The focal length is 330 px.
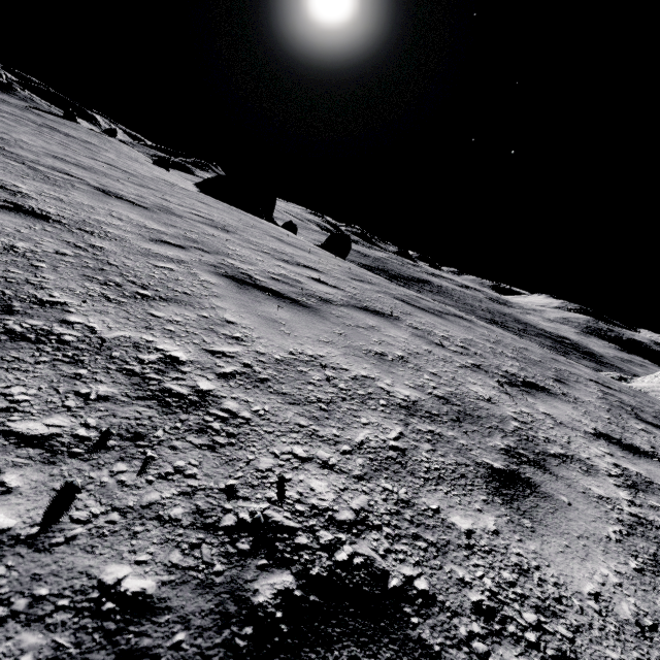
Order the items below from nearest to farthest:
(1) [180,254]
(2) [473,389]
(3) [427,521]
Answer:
1. (3) [427,521]
2. (2) [473,389]
3. (1) [180,254]

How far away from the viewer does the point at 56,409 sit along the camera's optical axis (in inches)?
45.3

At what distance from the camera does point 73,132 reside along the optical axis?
25688mm

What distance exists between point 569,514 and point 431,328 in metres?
3.62

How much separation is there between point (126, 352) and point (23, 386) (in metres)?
0.45

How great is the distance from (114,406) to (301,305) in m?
2.41

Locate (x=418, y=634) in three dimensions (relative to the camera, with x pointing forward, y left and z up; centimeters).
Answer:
(89, -24, -83)

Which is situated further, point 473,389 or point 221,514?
point 473,389

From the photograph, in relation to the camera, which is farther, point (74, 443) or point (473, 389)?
point (473, 389)

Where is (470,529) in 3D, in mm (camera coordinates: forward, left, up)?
(1336, -570, -808)

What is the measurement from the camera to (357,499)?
4.16ft

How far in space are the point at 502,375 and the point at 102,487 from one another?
4.06 metres

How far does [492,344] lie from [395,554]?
551cm

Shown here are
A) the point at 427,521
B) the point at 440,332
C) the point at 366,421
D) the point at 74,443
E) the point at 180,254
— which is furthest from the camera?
the point at 440,332

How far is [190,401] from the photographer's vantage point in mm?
1446

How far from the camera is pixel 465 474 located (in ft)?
5.54

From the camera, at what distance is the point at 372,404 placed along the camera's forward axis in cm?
203

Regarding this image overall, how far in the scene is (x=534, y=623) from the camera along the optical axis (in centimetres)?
105

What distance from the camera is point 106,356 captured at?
1.53 meters

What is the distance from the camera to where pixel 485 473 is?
176 cm

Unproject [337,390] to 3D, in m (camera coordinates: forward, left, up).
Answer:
(2.04, -0.05, -0.37)

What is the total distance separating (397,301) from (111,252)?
485cm

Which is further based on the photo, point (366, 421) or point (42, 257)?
point (42, 257)
